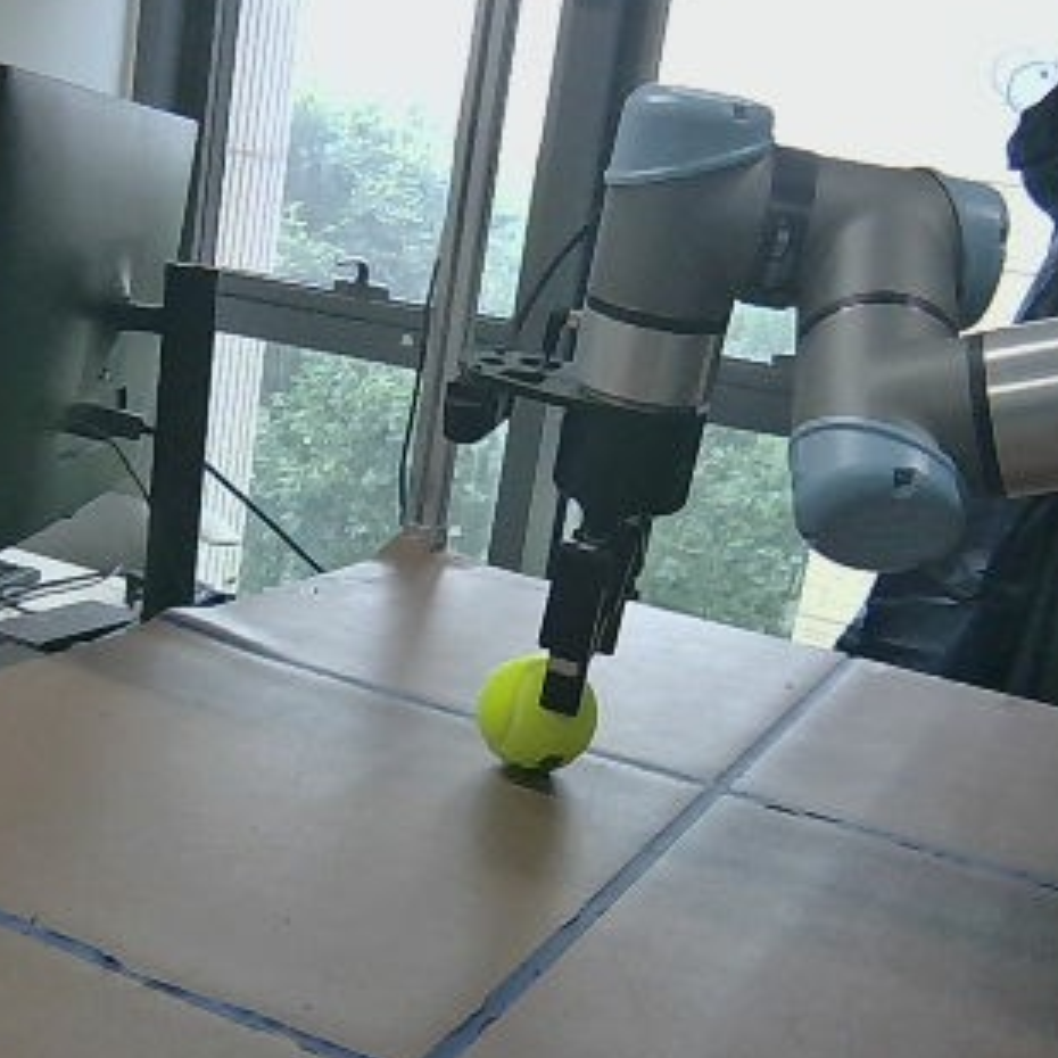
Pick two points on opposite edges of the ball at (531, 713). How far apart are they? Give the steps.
Actual size: about 6.5 cm
Opposite edges: (489, 683), (583, 751)
Size in the image = sqrt((583 - 489)^2 + (751 - 683)^2) = 116 px
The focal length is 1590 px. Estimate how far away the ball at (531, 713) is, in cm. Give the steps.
Distance = focal length * actual size / size in the image = 1590 * 6.5 / 116 = 89.1 cm
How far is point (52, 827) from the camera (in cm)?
74.6
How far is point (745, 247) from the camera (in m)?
0.75
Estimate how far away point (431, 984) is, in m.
0.65
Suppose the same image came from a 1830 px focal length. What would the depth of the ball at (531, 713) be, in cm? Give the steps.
Distance = focal length * actual size / size in the image = 1830 * 6.5 / 116 = 102.5 cm
